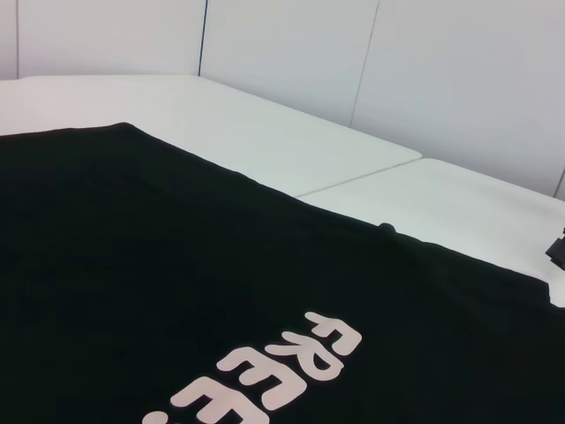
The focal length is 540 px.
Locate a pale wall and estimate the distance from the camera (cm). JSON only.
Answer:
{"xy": [398, 70], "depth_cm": 96.5}

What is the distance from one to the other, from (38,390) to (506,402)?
0.941 feet

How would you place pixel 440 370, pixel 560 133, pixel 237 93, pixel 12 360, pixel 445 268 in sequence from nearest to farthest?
pixel 12 360
pixel 440 370
pixel 445 268
pixel 560 133
pixel 237 93

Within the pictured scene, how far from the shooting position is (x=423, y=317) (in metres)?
0.434

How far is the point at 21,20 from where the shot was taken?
3.003 ft

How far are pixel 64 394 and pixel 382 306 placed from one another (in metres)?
0.250

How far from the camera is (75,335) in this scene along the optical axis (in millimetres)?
342

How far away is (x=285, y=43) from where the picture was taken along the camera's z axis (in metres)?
1.080

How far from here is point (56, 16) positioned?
0.953 meters

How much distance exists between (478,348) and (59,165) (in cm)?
45.2

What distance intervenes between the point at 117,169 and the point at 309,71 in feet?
1.858

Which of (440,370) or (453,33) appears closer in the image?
(440,370)

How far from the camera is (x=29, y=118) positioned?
0.724 m

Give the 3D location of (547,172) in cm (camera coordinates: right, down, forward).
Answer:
(43.2, -6.9, 86.6)

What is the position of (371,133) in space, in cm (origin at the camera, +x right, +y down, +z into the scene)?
(18.0, -15.6, 102.4)

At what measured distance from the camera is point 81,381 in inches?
12.06

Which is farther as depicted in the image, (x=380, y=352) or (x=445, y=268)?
(x=445, y=268)

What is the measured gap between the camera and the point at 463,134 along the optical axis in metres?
0.927

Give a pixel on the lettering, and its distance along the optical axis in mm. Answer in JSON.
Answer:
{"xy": [274, 371], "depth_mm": 343}
